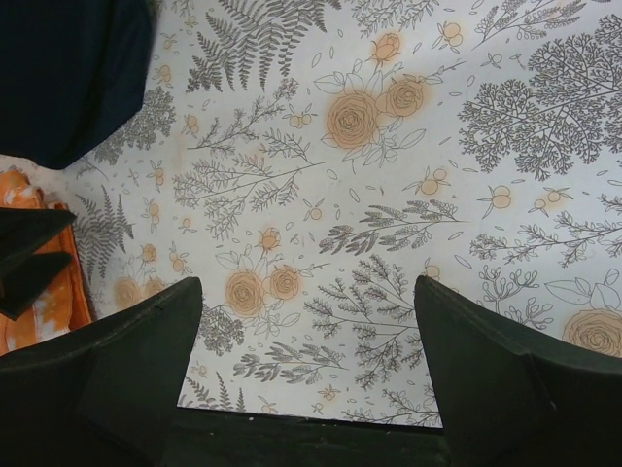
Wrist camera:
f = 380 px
**Compute the depth of the navy garment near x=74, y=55 in camera coordinates. Tell me briefly.**
Around 12.5 inches.

**Along the gripper's pointing direction, would the fabric near x=59, y=311 lie beyond a 3.1 inches advance? True or false?**
True.

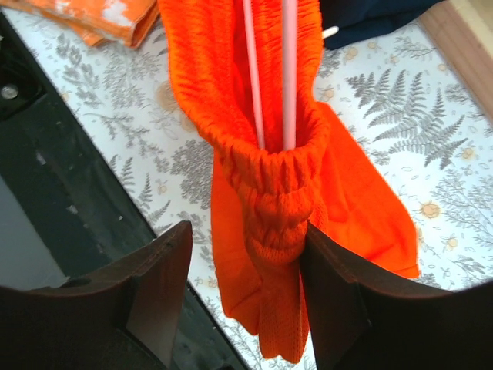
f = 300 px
**Compute the depth of the navy garment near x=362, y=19 in camera coordinates. Tell me briefly.**
Around 13.4 inches.

